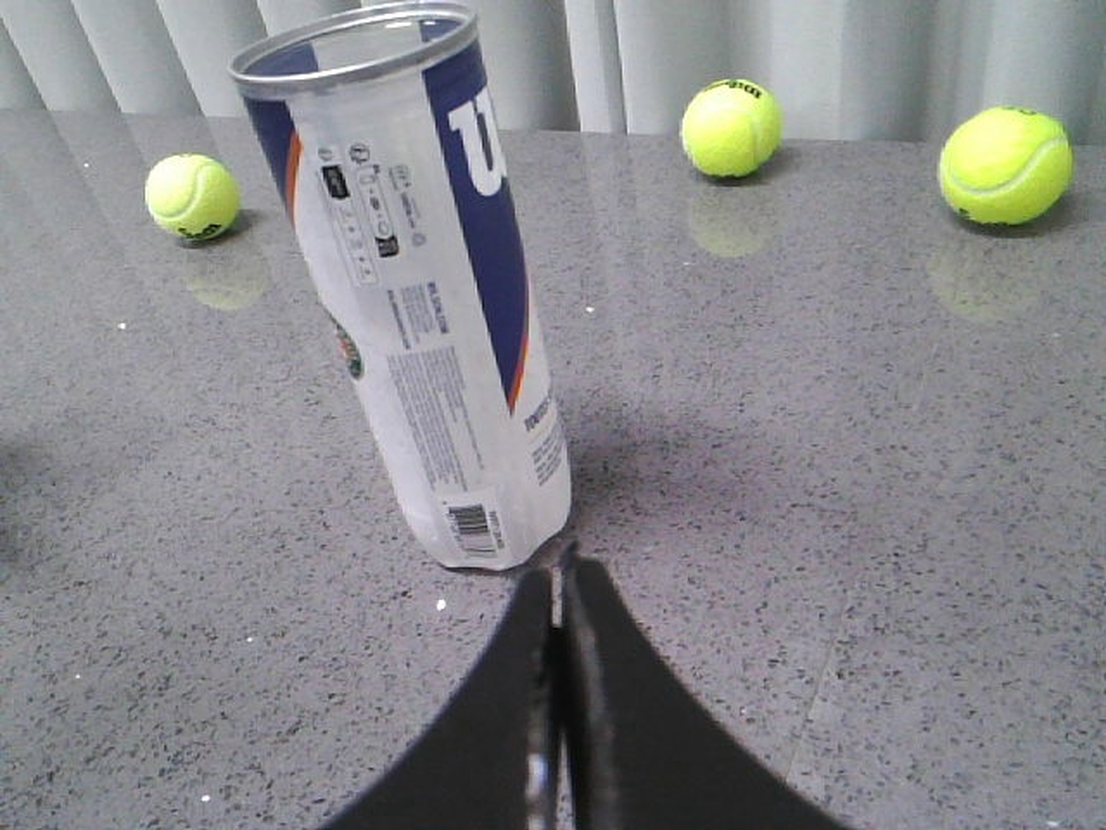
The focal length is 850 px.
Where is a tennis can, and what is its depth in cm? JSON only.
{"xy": [419, 286], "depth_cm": 26.6}
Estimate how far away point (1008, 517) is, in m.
0.336
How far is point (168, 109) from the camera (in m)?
0.999
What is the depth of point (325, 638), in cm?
34.5
